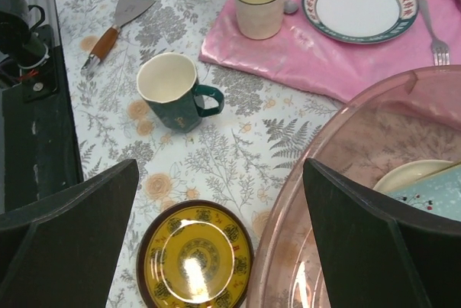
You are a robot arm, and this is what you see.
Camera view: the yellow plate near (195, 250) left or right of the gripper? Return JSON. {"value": "left"}
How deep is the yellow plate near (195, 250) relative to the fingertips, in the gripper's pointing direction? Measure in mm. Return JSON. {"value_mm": 47}
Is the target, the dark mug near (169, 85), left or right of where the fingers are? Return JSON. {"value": "left"}
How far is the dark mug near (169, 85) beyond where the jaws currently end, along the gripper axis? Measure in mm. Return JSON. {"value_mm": 234}
